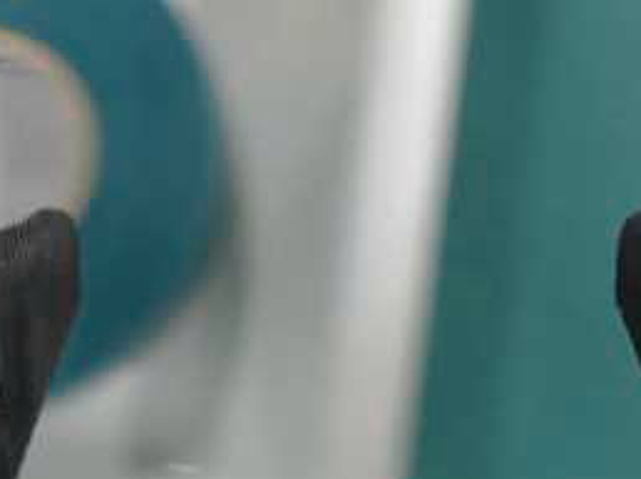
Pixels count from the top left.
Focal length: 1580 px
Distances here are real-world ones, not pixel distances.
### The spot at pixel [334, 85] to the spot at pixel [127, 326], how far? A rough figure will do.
About 5 cm.

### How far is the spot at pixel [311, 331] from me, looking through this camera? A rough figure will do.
Approximately 21 cm.

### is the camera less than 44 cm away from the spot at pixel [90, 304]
Yes

